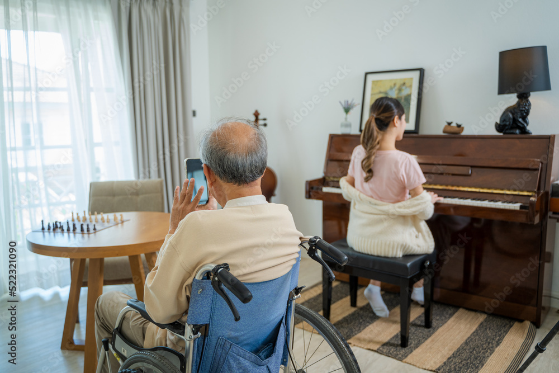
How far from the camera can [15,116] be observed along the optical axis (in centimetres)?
296

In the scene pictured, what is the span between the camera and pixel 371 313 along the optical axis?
263 centimetres

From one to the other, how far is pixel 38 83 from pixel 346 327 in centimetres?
277

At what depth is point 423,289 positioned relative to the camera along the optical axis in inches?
102

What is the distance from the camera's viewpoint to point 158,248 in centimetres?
199

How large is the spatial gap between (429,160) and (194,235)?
2.00m

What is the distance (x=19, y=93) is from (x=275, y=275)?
2.76 meters

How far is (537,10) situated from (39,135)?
3525 mm

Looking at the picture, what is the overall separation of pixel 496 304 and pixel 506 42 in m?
1.70

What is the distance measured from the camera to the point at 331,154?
314 centimetres

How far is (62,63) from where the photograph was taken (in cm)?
319

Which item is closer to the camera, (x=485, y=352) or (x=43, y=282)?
(x=485, y=352)

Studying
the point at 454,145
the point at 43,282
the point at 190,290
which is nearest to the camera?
the point at 190,290

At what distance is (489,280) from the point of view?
258 centimetres

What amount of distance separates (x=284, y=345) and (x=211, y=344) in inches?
11.7

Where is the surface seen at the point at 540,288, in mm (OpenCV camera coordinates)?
(1493, 585, 2369)

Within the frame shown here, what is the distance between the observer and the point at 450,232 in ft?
8.82

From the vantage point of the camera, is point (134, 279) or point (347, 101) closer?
point (134, 279)

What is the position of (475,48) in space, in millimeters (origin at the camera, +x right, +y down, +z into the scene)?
(1354, -951, 2852)

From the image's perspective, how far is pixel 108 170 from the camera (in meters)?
3.55

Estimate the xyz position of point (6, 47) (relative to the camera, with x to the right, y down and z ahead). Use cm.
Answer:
(-190, -97, 288)

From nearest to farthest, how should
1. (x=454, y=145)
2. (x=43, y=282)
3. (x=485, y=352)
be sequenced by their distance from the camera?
(x=485, y=352)
(x=454, y=145)
(x=43, y=282)

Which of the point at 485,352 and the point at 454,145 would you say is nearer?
the point at 485,352
